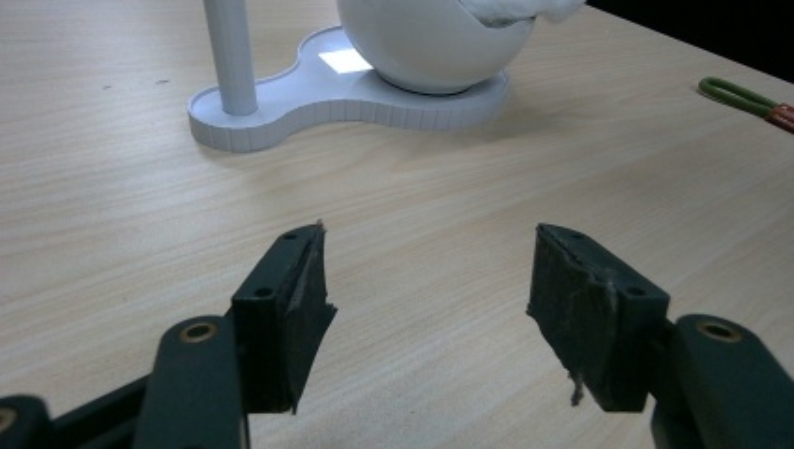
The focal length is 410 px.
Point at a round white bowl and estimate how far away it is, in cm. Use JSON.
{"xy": [426, 45], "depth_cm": 23.7}
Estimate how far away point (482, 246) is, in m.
0.201
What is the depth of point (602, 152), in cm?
28.8
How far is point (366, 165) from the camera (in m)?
0.237
